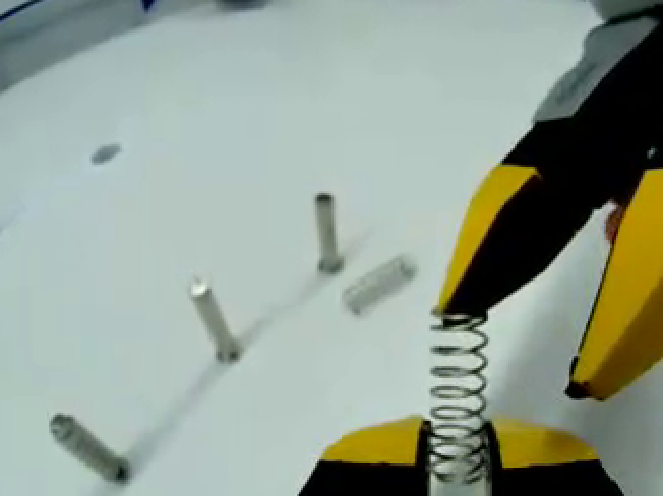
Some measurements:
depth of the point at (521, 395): 21.0 centimeters
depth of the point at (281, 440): 20.8 centimeters
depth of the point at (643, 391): 19.5 centimeters
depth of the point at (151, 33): 83.1 centimeters
